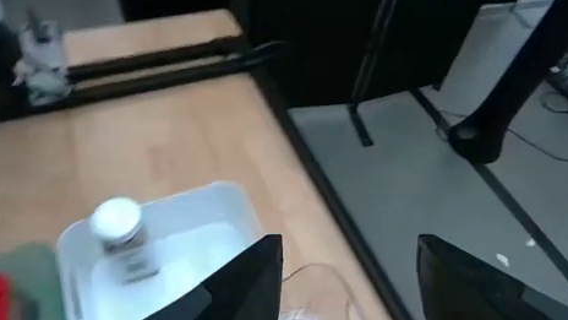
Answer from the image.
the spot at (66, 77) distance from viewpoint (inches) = 25.5
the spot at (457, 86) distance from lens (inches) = 85.2
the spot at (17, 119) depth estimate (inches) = 23.9
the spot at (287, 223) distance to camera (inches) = 21.3
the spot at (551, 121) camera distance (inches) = 81.0
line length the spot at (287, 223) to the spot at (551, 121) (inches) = 83.5
